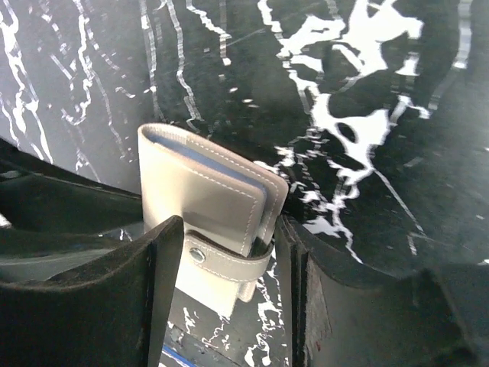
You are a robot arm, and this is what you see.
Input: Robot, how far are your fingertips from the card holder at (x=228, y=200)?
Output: about 17 mm
